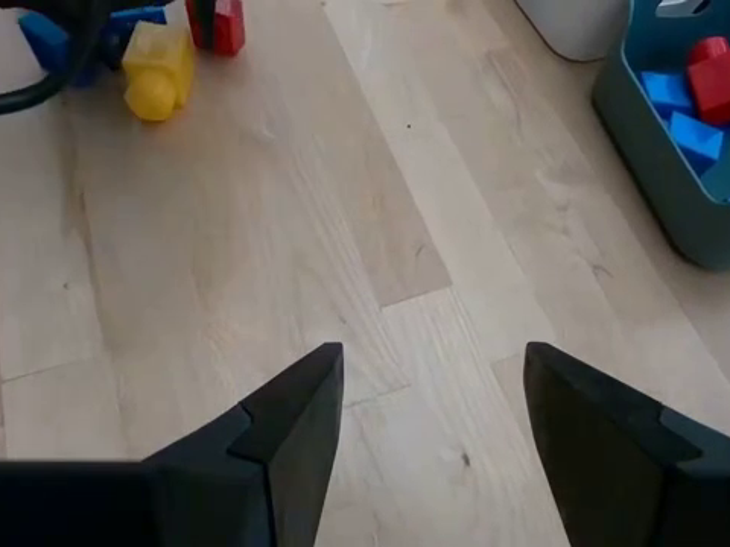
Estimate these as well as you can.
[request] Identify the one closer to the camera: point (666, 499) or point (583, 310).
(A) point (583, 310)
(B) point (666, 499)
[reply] (B) point (666, 499)
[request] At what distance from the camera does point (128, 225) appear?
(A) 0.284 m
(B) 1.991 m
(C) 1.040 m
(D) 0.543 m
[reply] (A) 0.284 m
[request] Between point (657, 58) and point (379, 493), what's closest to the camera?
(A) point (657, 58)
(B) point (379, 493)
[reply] (B) point (379, 493)
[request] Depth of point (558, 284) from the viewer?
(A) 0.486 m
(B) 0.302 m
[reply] (B) 0.302 m
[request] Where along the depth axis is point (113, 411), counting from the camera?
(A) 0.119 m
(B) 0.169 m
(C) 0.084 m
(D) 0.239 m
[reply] (D) 0.239 m
